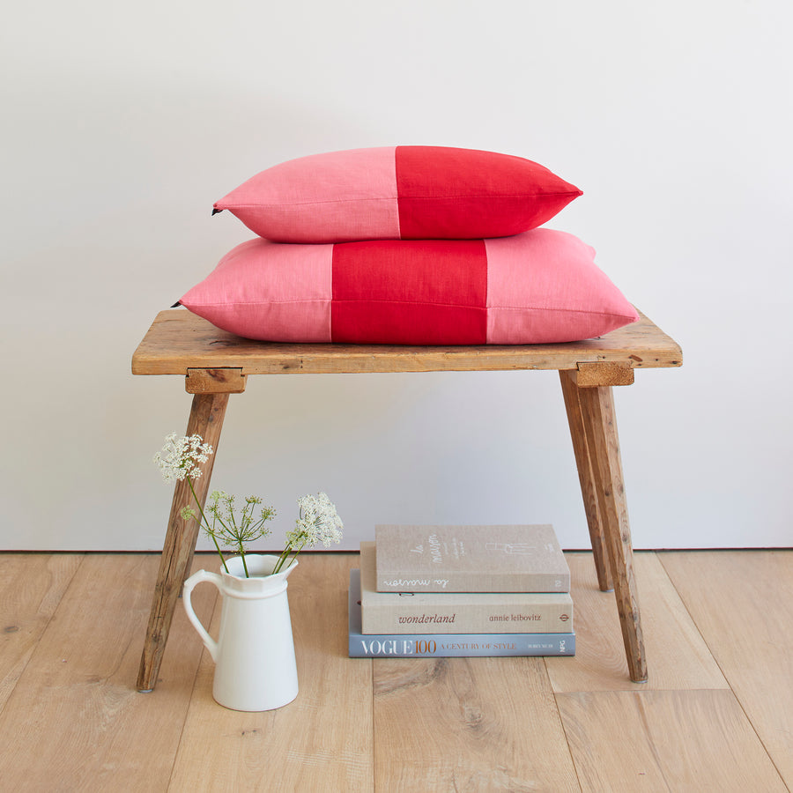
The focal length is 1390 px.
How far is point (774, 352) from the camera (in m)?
2.27
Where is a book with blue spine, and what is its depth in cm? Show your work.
Pixel: (446, 640)
Edge pixels: (349, 631), (574, 652)
Apparent span = √((574 − 349)² + (652 − 631)²) = 226 px
Actual span ≈ 31.9 cm
Distance from the camera = focal length × actual span / apparent span = 1390 × 31.9 / 226 = 196.2 cm
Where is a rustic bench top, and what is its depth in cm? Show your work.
Pixel: (264, 357)
Edge pixels: (137, 352), (678, 357)
Apparent span = √((678 − 137)² + (357 − 352)²) = 541 px
Actual span ≈ 69.1 cm
Distance from the camera = focal length × actual span / apparent span = 1390 × 69.1 / 541 = 177.5 cm
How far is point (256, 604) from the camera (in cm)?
179.7
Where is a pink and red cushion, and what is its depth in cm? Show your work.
Pixel: (413, 292)
Edge pixels: (184, 295), (618, 292)
Apparent span = √((618 − 184)² + (295 − 292)²) = 434 px
Actual span ≈ 55.0 cm
Distance from the camera = focal length × actual span / apparent span = 1390 × 55.0 / 434 = 176.2 cm
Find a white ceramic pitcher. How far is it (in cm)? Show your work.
Pixel: (250, 635)
Edge pixels: (240, 558), (259, 709)
Apparent span = √((259 − 240)² + (709 − 558)²) = 152 px
Actual span ≈ 20.0 cm
Distance from the camera = focal length × actual span / apparent span = 1390 × 20.0 / 152 = 182.9 cm
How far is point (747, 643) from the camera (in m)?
2.00
